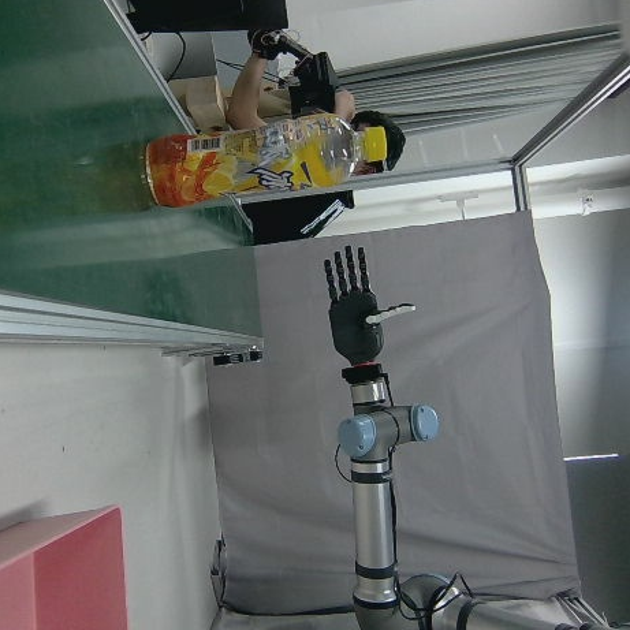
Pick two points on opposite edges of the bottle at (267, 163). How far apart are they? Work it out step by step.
Physical size: about 5.6 cm
Edge pixels: (262, 127), (271, 188)
Size in pixels = sqrt((271 - 262)^2 + (188 - 127)^2) = 62 px
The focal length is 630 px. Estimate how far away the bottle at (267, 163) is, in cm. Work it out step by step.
Distance = focal length * physical size / size in pixels = 630 * 5.6 / 62 = 56.9 cm
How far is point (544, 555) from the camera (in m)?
1.633
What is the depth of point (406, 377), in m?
1.702
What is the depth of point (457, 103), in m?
2.910
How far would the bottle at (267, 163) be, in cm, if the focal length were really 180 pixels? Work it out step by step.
Distance = focal length * physical size / size in pixels = 180 * 5.6 / 62 = 16.3 cm
